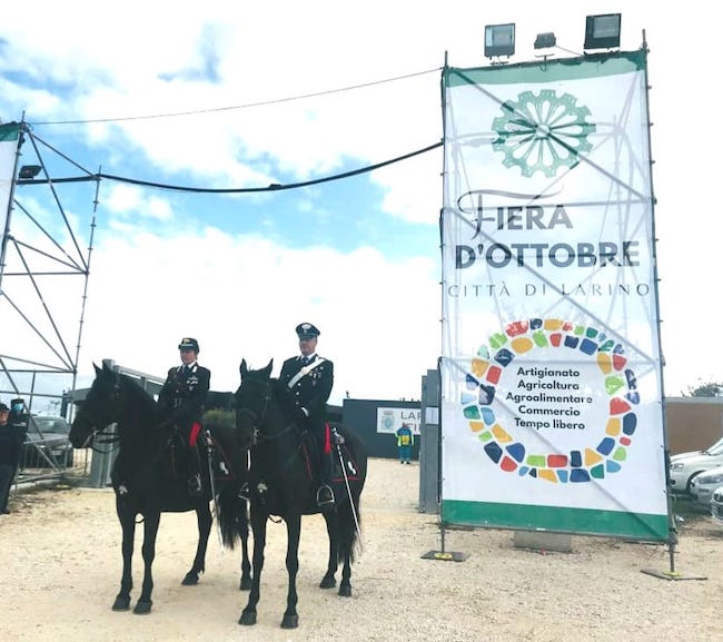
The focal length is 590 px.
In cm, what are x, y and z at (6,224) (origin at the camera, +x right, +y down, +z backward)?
(-665, -181, -1109)

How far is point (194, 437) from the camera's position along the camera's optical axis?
573cm

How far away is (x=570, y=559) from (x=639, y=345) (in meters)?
3.00

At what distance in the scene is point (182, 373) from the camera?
5996 mm

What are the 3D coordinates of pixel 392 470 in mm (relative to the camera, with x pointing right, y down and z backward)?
(1104, 5381, -21406)

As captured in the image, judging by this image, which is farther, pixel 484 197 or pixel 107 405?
pixel 484 197

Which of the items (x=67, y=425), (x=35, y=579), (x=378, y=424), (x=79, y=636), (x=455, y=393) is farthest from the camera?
(x=378, y=424)

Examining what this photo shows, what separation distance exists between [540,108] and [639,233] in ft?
7.00

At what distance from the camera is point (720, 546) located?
8.98 m

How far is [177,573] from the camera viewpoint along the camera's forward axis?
653cm

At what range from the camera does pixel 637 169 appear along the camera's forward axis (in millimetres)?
7586

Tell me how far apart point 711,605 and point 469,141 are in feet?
19.9

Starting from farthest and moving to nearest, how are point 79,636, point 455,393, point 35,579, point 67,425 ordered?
point 67,425, point 455,393, point 35,579, point 79,636

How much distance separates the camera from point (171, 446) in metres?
5.48

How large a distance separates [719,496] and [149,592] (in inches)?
366

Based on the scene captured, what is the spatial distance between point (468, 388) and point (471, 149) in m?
3.26

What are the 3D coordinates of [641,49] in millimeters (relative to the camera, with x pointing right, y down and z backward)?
(3640, -3532, -7715)

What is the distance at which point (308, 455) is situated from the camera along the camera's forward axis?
5449 millimetres

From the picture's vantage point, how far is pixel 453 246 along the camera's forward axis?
26.0 feet

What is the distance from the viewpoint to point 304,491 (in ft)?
17.4

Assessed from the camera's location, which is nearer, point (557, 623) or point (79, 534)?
point (557, 623)

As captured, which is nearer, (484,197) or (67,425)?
(484,197)

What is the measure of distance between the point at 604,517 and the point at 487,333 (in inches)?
102
